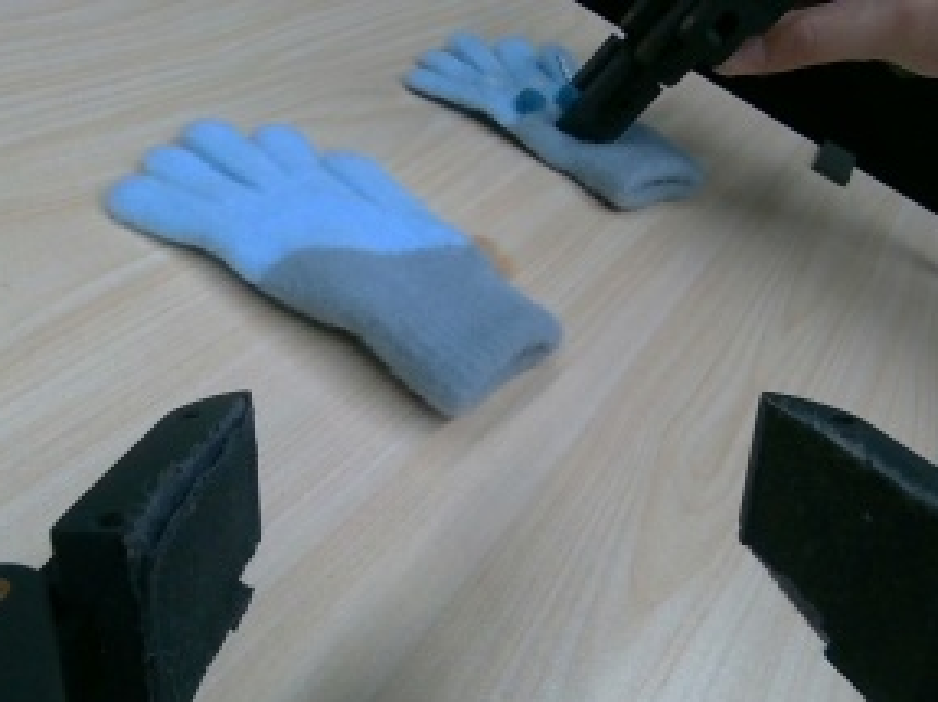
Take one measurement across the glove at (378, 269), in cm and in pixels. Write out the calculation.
Physical size ≈ 13.3 cm
Edges: (170, 145), (535, 363)
Size in the image = √((535 − 170)² + (363 − 145)²) = 425 px
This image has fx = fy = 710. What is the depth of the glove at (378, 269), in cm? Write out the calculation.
Depth = focal length × physical size ÷ size in the image = 710 × 13.3 ÷ 425 = 22.2 cm
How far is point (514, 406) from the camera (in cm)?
20.2
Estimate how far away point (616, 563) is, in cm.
17.7
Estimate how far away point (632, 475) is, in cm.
19.8
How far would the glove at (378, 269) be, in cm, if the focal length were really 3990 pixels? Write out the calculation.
Depth = focal length × physical size ÷ size in the image = 3990 × 13.3 ÷ 425 = 124.9 cm
